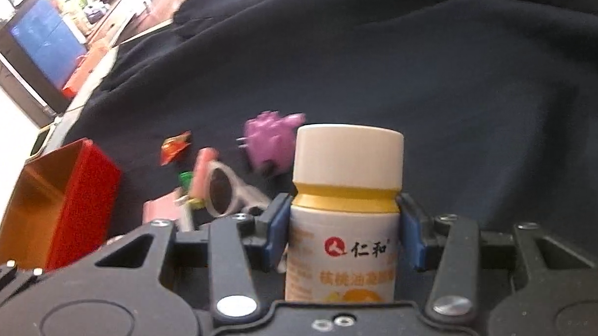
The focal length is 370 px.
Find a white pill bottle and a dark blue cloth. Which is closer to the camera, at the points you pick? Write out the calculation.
White pill bottle: at (346, 213), depth ≈ 11.0 cm
Dark blue cloth: at (452, 56), depth ≈ 32.1 cm
Compare the depths: 11.0 < 32.1
Closer to the camera: white pill bottle
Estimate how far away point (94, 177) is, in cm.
33.5
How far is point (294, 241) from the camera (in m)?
0.115
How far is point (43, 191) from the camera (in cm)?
38.8
